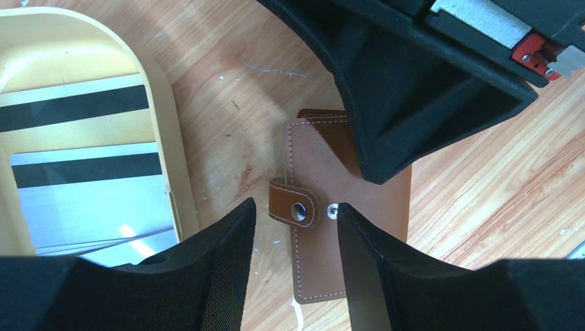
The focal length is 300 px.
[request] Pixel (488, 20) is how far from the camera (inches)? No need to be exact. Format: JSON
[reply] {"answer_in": 3}
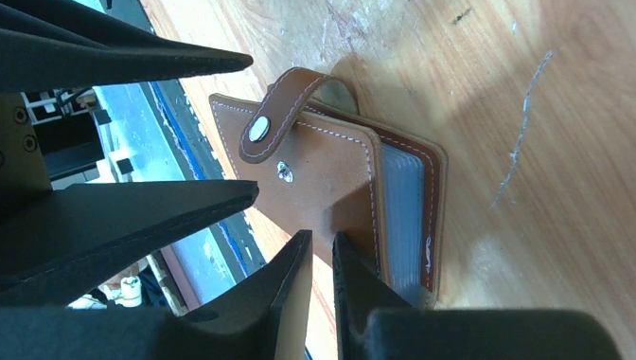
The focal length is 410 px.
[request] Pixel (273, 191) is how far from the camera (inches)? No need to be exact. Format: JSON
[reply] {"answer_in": 7}
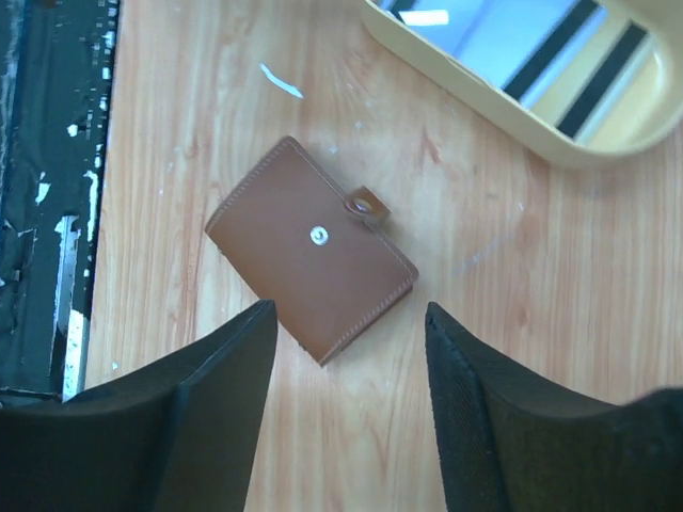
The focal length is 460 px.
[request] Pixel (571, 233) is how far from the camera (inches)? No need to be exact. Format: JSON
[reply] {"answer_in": 10}
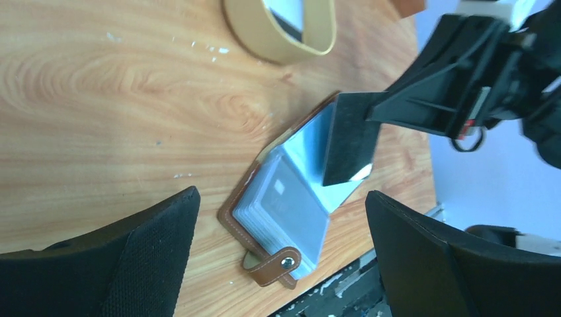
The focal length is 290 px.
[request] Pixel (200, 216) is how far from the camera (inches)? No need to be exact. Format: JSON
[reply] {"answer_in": 7}
